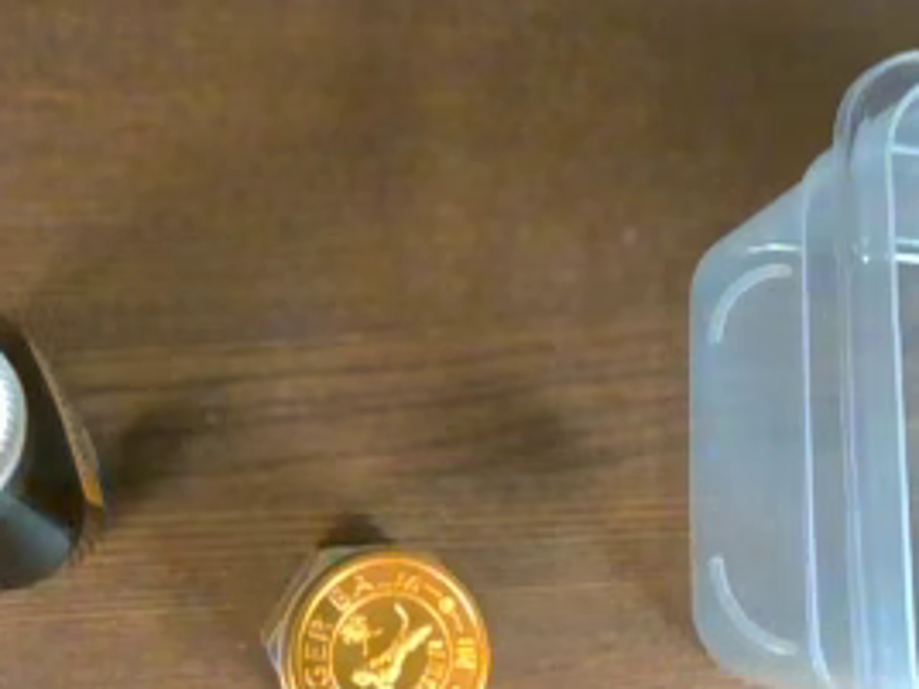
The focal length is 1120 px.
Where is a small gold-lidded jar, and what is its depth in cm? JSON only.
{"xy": [372, 642], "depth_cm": 21.0}
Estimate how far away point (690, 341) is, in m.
0.293
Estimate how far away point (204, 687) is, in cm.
25.1
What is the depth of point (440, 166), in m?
0.290
